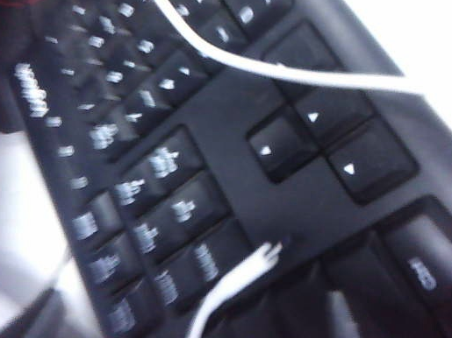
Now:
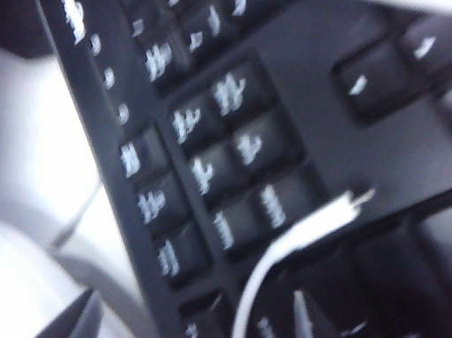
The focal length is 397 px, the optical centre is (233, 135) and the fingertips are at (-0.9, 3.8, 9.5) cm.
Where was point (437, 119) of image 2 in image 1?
[330, 176]
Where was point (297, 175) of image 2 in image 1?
[226, 231]
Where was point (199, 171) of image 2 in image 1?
[146, 229]
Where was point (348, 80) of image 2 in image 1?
[257, 146]
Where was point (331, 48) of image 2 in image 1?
[243, 119]
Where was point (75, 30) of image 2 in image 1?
[39, 110]
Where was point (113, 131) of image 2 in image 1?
[74, 198]
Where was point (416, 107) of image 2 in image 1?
[312, 166]
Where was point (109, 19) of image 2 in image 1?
[66, 102]
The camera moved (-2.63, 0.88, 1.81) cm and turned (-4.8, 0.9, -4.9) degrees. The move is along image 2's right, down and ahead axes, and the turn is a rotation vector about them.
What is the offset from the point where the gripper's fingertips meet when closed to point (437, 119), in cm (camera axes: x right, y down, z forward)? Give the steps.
Match in image 1: (330, 176)
Lens distortion: small
Corrected for the turn = (330, 176) rotated by (4.8, -0.9, 4.9) degrees = (320, 150)
Disparity in x = 320 − 437 = -117 px
Pixels from centre = 320 − 233 = 87 px
Depth = (focal length × move right − pixels from centre × move ahead) / disparity = (397 × (-2.63) − 87 × 1.81) / (-117) = (-1044.11 − 157.47) / (-117) = -1201.58 / (-117) = 10.3 cm
Right of the camera = (x − centre x) × depth / focal length = (437 − 233) × 10.3 / 397 = 5.3 cm
Down from the camera = (y − centre y) × depth / focal length = (119 − 135) × 10.3 / 397 = -0.4 cm
From the fingertips = (right, down, depth) − fingertips = (5.3, -0.4, 10.3) − (-0.9, 3.8, 9.5) = (6.2, -4.2, 0.8) cm
Between the fingers? no
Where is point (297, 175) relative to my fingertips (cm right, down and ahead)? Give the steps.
Match in image 1: (226, 231)
Lens distortion: small
Corrected for the turn = (226, 231) rotated by (4.8, -0.9, 4.9) degrees = (213, 195)
Disparity in x = 213 − 297 = -84 px
Pixels from centre = 213 − 233 = -20 px
Depth = (focal length × move right − pixels from centre × move ahead) / disparity = (397 × (-2.63) − (-20) × 1.81) / (-84) = (-1044.11 − (-36.2)) / (-84) = -1007.91 / (-84) = 12.0 cm
Right of the camera = (x − centre x) × depth / focal length = (297 − 233) × 12.0 / 397 = 1.9 cm
Down from the camera = (y − centre y) × depth / focal length = (175 − 135) × 12.0 / 397 = 1.2 cm
From the fingertips = (right, down, depth) − fingertips = (1.9, 1.2, 12.0) − (-0.9, 3.8, 9.5) = (2.8, -2.6, 2.5) cm
Between the fingers? no
